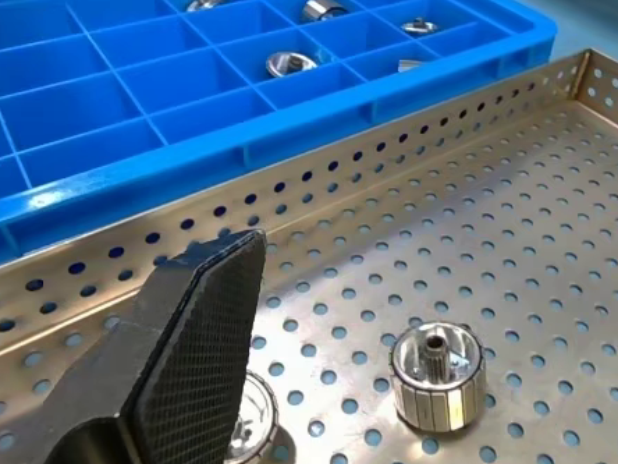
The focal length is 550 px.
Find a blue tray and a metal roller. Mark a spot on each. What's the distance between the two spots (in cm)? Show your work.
Blue tray: at (107, 102), depth ≈ 30.2 cm
Metal roller: at (437, 364), depth ≈ 19.2 cm
Difference across the image ≈ 20.7 cm
Depth difference = 30.2 - 19.2 = 11.0 cm
Straight-line distance = sqrt(difference across the image^2 + depth difference^2) = sqrt(20.7^2 + 11.0^2) = 23.4 cm
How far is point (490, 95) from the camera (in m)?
0.315
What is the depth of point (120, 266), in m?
0.221
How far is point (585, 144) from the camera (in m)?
0.354
